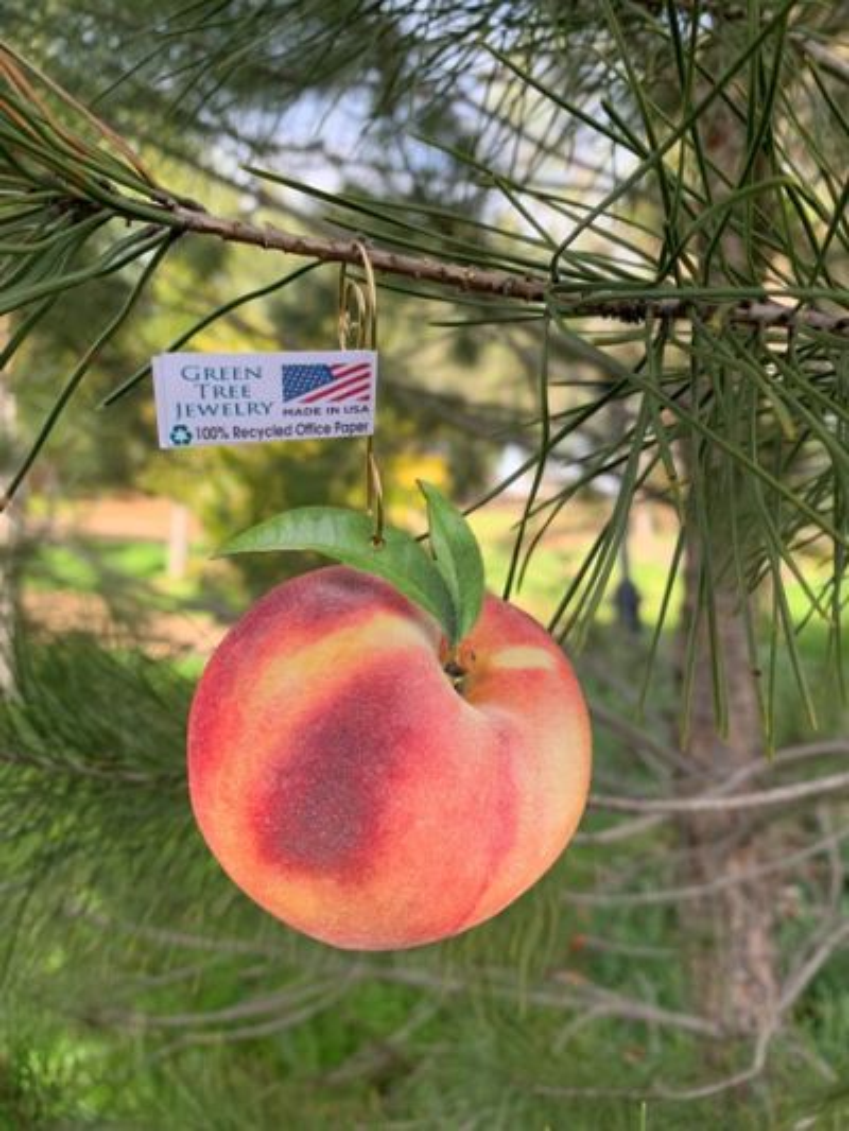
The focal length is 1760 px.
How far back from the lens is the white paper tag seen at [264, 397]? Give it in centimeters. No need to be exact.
The distance between the lens and the white paper tag seen at [264, 397] is 33 cm.
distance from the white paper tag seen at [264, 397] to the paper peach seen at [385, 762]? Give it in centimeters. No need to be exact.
A string stretched from the white paper tag seen at [264, 397] to the paper peach seen at [385, 762] would measure 7 cm.
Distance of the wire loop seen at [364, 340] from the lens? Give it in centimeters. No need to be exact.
The range from the camera to the wire loop seen at [364, 340] is 33 cm.
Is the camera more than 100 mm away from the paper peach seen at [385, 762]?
yes
